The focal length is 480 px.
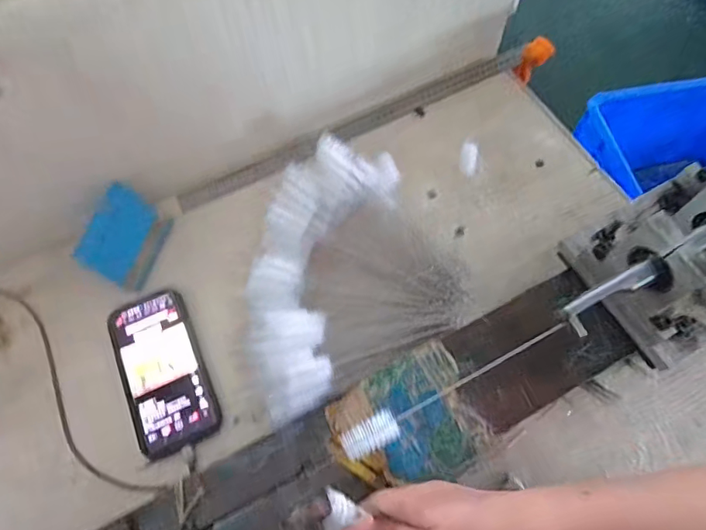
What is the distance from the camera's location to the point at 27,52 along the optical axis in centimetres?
40.1

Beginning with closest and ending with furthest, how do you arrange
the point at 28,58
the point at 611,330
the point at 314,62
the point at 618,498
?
the point at 618,498
the point at 28,58
the point at 611,330
the point at 314,62

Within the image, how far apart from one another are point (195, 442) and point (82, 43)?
0.38 metres

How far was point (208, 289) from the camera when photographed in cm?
52.4

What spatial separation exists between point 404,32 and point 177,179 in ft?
1.07

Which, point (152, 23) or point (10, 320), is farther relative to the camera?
point (10, 320)

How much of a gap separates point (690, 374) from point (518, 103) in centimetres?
38.0

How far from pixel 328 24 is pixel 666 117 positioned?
911 millimetres

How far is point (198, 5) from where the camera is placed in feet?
1.43

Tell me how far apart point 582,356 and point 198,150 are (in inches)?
18.60

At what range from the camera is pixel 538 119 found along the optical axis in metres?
0.63

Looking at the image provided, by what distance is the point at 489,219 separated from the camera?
0.59m

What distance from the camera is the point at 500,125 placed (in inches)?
24.40

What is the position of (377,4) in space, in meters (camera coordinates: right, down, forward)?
(0.026, -0.283, 0.520)

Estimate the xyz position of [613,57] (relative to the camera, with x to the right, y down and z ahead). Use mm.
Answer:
(662, -528, 1215)

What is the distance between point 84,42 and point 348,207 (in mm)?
287

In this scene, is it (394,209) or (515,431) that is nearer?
(515,431)

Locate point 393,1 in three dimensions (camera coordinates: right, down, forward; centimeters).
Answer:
(4.5, -29.2, 53.1)

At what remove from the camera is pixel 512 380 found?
45.3cm

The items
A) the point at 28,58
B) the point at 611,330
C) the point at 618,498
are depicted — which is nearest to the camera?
the point at 618,498

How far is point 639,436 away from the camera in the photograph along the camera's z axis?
18.61 inches

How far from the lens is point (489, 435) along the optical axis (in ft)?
1.41

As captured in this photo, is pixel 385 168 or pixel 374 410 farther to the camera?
pixel 385 168
